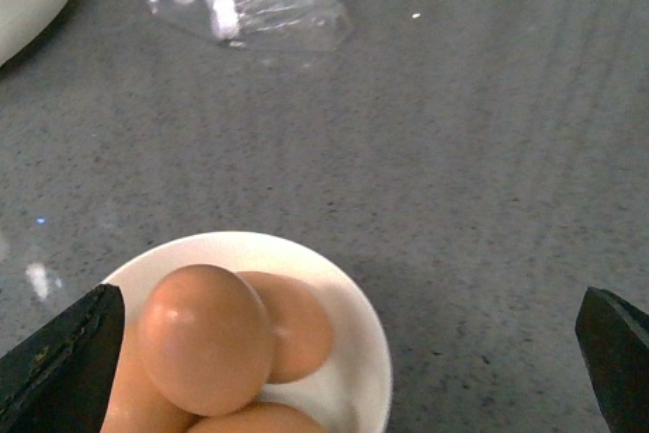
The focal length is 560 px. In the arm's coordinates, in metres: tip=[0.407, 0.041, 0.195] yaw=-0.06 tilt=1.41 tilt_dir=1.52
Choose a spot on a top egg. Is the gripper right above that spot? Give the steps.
Top egg: at (205, 338)
Spot straight below the gripper: below the image
Offset right in the image ≈ -0.037 m
Offset up in the image ≈ 0.035 m
Image right, in the arm's axes = (cos(yaw), sin(yaw)) = (cos(-0.06), sin(-0.06)) = (0.998, -0.060)
Image up, in the arm's axes = (-sin(yaw), cos(yaw)) = (0.060, 0.998)
Move = offset right × image right + offset up × image up = -0.037 × (0.998, -0.060) + 0.035 × (0.060, 0.998) = (-0.035, 0.037) m
Target = tip + move = (0.407, 0.041) + (-0.035, 0.037) = (0.372, 0.078) m
Length of the move = √((-0.035)² + 0.037²) = 0.051 m
Lined up (within 0.02 m)? 0.051 ≥ 0.02, so no
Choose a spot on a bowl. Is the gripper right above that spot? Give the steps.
Bowl: at (357, 356)
Spot straight below the gripper: below the image
Offset right in the image ≈ 0.011 m
Offset up in the image ≈ 0.056 m
Image right, in the arm's axes = (cos(yaw), sin(yaw)) = (cos(-0.06), sin(-0.06)) = (0.998, -0.060)
Image up, in the arm's axes = (-sin(yaw), cos(yaw)) = (0.060, 0.998)
Move = offset right × image right + offset up × image up = 0.011 × (0.998, -0.060) + 0.056 × (0.060, 0.998) = (0.014, 0.055) m
Target = tip + move = (0.407, 0.041) + (0.014, 0.055) = (0.421, 0.096) m
Length of the move = √(0.014² + 0.055²) = 0.057 m
Lined up (within 0.02 m)? 0.057 ≥ 0.02, so no
